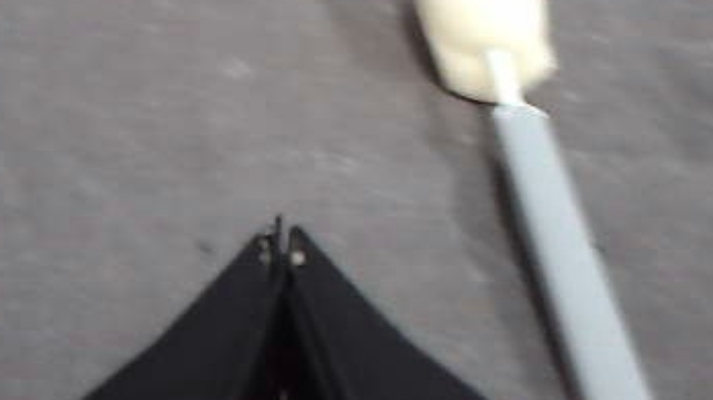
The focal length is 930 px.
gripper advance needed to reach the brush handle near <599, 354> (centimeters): 11.7
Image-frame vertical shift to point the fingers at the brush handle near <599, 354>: down
